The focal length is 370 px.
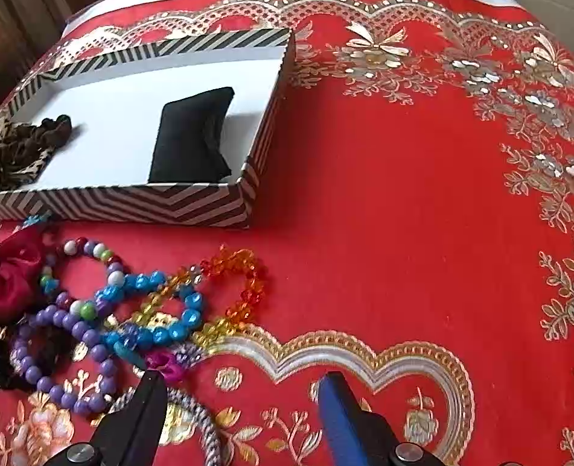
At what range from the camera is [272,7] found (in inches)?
15.56

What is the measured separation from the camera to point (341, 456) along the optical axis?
3.25 inches

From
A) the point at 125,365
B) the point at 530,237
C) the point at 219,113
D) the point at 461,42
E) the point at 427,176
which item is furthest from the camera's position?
the point at 461,42

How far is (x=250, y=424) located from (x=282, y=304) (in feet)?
0.204

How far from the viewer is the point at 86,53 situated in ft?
1.424

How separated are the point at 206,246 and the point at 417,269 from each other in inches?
4.69

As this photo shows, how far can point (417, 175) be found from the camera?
236mm

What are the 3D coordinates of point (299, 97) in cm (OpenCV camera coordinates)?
(1.3, -11.5, 30.4)

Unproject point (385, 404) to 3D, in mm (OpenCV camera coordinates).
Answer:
(46, 74, 150)

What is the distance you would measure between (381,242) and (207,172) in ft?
0.352

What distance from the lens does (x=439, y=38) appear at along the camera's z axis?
364mm

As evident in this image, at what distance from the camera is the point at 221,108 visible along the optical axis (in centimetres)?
26.0

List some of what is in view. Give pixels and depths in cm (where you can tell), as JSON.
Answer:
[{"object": "dark red bow", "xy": [3, 275], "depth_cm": 17.8}, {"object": "grey striped hair tie", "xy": [202, 456]}, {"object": "black cushion", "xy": [193, 137], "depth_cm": 23.0}, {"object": "striped box", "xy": [111, 209], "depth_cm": 21.6}]

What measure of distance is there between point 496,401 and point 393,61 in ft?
1.043

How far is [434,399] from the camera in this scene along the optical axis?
149mm

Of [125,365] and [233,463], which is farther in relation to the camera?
[125,365]

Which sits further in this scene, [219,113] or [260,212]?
[219,113]

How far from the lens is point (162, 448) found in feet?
0.466
